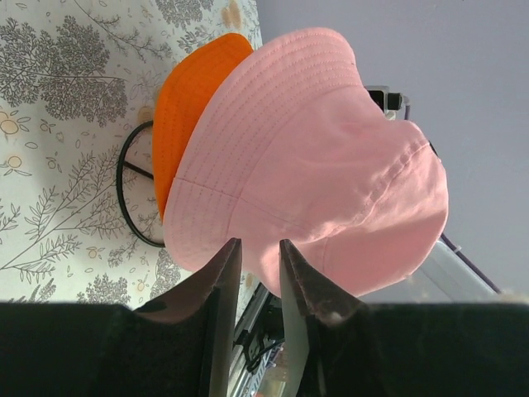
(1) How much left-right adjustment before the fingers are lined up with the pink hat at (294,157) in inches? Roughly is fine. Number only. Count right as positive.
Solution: 1
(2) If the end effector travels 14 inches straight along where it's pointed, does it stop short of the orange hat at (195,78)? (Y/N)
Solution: N.
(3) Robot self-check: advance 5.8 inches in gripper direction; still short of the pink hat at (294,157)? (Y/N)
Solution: N.
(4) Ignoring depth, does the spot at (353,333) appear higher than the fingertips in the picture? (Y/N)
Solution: N.
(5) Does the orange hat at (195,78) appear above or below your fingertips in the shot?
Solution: Above.
